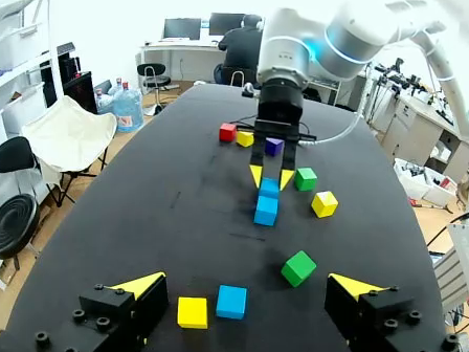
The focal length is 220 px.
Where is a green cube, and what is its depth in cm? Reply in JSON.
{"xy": [299, 265], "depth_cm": 26.0}
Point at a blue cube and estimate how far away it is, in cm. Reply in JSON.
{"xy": [231, 297], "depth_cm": 22.3}
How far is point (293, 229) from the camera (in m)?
0.337
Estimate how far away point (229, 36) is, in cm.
170.7
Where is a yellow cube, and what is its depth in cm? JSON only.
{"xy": [325, 202], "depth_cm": 34.3}
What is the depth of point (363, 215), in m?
0.376
